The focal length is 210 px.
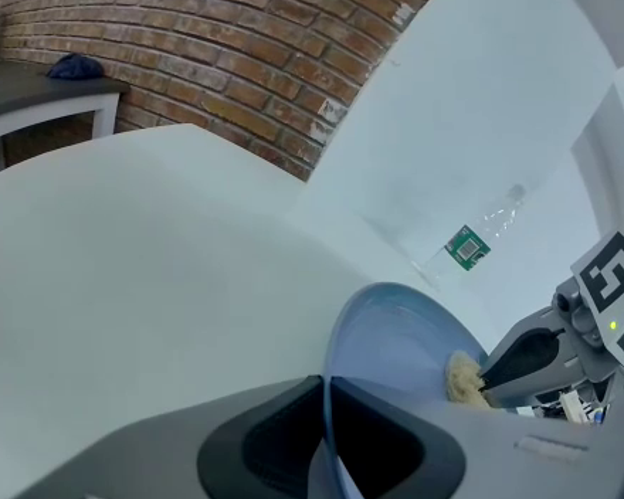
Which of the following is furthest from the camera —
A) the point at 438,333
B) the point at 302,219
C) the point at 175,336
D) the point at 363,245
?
the point at 363,245

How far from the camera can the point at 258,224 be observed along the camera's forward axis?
0.23 metres

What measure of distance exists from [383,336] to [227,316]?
124 millimetres

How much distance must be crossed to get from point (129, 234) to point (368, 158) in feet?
1.20

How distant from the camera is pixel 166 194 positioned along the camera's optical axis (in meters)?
0.18

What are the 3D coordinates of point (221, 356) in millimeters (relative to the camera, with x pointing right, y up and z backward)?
(-52, -59, -107)

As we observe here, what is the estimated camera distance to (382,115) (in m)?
0.33

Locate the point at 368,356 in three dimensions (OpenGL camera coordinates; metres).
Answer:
(0.042, -0.080, -0.145)

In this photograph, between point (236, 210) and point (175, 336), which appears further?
point (236, 210)

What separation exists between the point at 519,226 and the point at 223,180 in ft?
1.96

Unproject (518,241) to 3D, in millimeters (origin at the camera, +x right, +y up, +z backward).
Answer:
(493, 35, -392)

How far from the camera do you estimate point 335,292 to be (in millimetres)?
204

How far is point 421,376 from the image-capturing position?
155 millimetres

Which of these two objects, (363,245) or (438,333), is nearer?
(438,333)

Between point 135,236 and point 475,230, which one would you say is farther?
point 475,230

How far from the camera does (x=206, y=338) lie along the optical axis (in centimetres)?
11.0

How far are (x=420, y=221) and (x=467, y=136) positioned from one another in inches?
7.38

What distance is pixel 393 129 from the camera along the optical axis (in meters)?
0.34

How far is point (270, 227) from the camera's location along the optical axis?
0.759ft

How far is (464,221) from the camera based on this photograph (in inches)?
15.56

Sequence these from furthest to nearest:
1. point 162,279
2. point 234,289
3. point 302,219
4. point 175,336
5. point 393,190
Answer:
point 393,190, point 302,219, point 234,289, point 162,279, point 175,336

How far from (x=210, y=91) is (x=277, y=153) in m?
0.25

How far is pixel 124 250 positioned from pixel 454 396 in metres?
0.29
